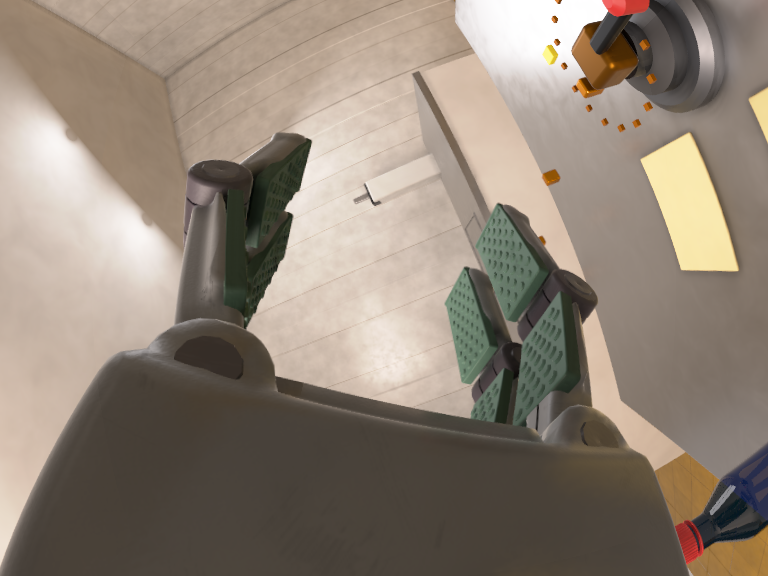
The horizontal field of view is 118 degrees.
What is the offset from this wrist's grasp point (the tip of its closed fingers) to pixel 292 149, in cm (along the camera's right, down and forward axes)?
(-2.8, -2.7, -2.4)

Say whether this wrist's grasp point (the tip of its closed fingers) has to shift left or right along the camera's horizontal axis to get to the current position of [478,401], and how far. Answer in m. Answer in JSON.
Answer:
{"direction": "right", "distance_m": 0.030}

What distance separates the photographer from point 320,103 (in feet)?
9.54

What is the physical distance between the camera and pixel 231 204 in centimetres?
6.9

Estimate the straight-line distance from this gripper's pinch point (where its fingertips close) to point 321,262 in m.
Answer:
2.89

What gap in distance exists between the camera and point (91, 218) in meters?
1.83

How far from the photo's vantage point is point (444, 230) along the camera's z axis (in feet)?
9.22

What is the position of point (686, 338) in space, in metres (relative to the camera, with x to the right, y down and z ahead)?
(0.455, 0.076, 0.426)

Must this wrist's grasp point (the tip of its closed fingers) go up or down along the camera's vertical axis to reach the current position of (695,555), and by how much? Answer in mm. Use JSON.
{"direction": "down", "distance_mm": 215}

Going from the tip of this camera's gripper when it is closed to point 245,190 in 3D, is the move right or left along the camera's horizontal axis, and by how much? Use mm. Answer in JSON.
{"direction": "left", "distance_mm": 32}

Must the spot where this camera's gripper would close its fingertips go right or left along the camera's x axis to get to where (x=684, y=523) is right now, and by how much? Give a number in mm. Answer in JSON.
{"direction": "right", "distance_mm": 239}

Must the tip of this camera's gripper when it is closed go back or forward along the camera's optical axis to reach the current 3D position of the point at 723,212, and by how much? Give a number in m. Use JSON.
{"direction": "forward", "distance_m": 0.145}

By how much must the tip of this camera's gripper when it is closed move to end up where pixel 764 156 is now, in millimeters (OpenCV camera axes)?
(333, -101, 59)

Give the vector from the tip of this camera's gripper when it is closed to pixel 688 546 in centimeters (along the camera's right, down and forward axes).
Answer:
(22.4, 20.5, 3.1)

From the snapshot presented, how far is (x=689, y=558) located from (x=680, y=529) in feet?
0.09

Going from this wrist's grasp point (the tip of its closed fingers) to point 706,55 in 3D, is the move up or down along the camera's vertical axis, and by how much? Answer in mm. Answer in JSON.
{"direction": "up", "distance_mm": 182}

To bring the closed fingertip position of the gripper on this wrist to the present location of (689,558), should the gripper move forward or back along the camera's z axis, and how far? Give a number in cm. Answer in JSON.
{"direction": "forward", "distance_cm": 2.7}

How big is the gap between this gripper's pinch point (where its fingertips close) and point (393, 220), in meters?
2.79
